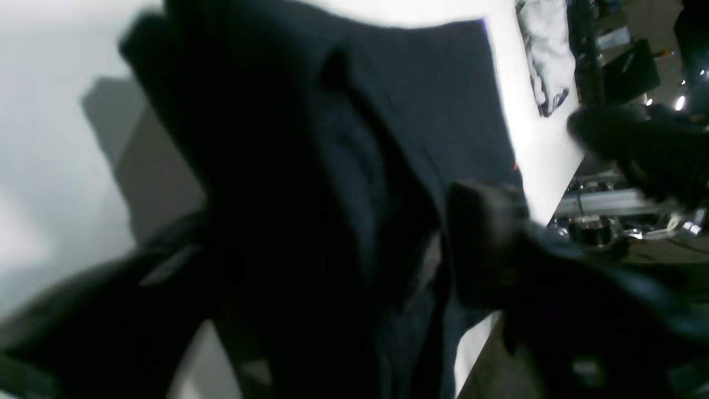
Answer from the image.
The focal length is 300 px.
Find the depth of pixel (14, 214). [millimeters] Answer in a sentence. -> Seen from the camera, pixel (14, 214) lies at a depth of 75 mm.
